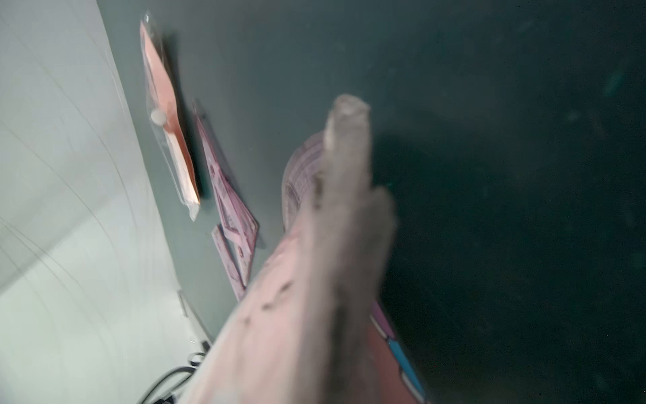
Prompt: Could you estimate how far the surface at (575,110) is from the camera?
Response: about 48 millimeters

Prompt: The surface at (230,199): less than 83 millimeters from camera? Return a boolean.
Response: false

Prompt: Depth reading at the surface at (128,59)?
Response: about 369 millimeters

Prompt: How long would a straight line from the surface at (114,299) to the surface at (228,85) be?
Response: about 638 millimeters

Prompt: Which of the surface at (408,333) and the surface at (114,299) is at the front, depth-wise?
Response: the surface at (408,333)

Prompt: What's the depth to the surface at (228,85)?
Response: about 151 millimeters

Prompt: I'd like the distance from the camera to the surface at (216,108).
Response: about 171 millimeters

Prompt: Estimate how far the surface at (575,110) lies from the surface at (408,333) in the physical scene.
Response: about 84 millimeters

